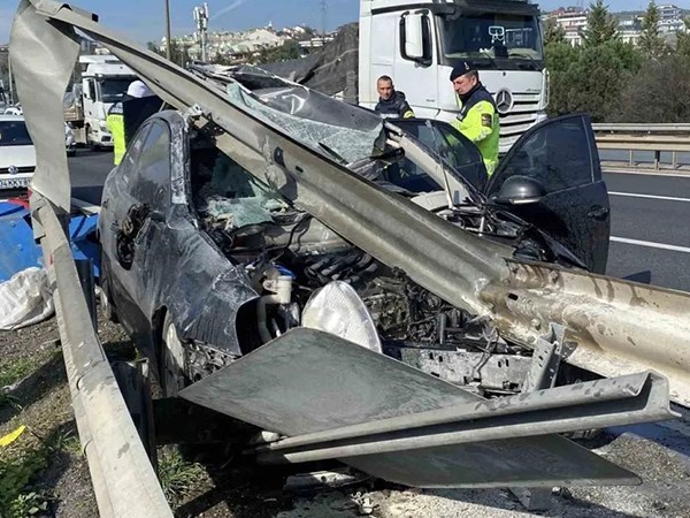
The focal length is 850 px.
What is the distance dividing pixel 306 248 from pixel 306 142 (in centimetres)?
55

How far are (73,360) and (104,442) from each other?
2.41 ft

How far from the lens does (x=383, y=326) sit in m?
3.66

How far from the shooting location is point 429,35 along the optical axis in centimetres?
1286

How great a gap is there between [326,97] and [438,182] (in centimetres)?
85

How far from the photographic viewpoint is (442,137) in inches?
235

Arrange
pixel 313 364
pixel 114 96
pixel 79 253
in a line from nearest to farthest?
pixel 313 364, pixel 79 253, pixel 114 96

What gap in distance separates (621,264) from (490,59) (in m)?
6.13

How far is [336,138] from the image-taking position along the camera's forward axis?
16.1 feet

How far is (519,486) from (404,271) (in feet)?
3.70

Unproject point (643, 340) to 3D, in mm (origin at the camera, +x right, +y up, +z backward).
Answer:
(845, -230, -2393)

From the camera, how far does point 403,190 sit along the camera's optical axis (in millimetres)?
5057

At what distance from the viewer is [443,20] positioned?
1275 cm

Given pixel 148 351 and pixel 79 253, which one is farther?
pixel 79 253

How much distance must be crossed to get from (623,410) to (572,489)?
2012mm

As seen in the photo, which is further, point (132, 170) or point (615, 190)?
point (615, 190)

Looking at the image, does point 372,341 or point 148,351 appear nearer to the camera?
point 372,341

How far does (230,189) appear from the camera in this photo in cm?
477

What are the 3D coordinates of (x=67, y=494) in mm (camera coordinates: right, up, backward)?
(-1261, -1068, -3888)

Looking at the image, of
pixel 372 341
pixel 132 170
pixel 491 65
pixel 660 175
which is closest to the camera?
pixel 372 341

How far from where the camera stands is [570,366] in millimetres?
2950

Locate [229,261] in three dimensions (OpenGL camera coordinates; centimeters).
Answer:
(-48, -1, -353)

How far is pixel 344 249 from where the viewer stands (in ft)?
14.3
